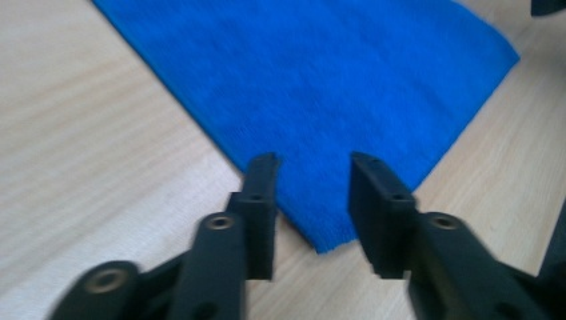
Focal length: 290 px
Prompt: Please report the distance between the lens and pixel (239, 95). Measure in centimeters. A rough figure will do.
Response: It's roughly 18 cm from the lens.

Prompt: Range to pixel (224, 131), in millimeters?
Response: It's roughly 165 mm from the lens.

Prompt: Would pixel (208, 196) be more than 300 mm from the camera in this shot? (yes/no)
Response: No

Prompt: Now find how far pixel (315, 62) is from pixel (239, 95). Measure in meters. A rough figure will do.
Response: Roughly 0.06 m in a straight line.

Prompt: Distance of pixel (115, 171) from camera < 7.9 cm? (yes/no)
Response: No

